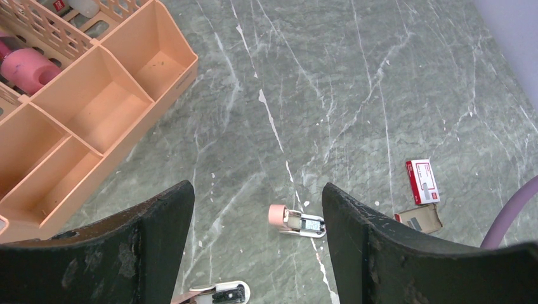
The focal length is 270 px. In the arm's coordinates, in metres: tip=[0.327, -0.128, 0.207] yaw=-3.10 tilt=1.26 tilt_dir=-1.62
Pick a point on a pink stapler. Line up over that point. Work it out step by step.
Pink stapler: pixel (297, 224)
Where the gripper would land: (216, 224)
Error right in the picture ≈ 0.097 m
Error up in the picture ≈ 0.002 m
Picture right, in the arm's axes = (cos(yaw), sin(yaw)) = (cos(-3.10), sin(-3.10)) = (-0.999, -0.042)
Picture up, in the arm's axes = (-sin(yaw), cos(yaw)) = (0.042, -0.999)
Move = error right × picture right + error up × picture up = 0.097 × (-0.999, -0.042) + 0.002 × (0.042, -0.999) = (-0.097, -0.006) m
Target = tip + move = (0.327, -0.128) + (-0.097, -0.006) = (0.230, -0.134) m
Length of the move = √((-0.097)² + (-0.006)²) = 0.097 m
Lined up before moving (within 0.02 m)? 0.097 ≥ 0.02, so no
